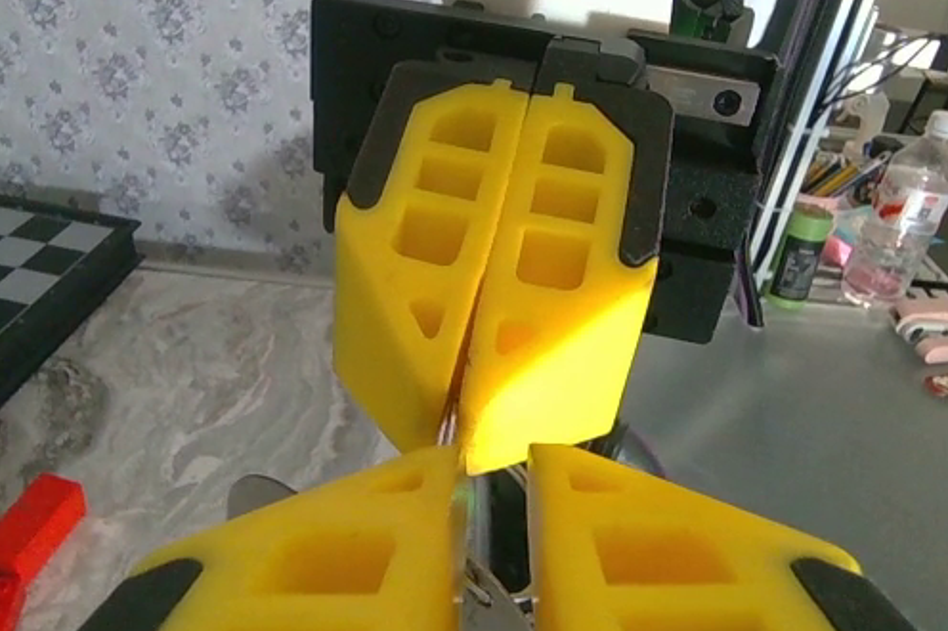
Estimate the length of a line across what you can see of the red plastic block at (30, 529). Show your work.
Real size ≈ 3.8 cm
Opposite edges: (9, 510), (55, 551)
Size in pixels = sqrt((55 - 9)^2 + (551 - 510)^2) = 62 px
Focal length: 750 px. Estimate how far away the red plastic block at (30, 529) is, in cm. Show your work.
Distance from the camera = focal length * real size / size in pixels = 750 * 3.8 / 62 = 46.0 cm
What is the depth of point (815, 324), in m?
0.80
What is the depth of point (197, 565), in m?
0.06
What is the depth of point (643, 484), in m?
0.08
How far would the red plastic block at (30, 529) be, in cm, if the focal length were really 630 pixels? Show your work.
Distance from the camera = focal length * real size / size in pixels = 630 * 3.8 / 62 = 38.6 cm
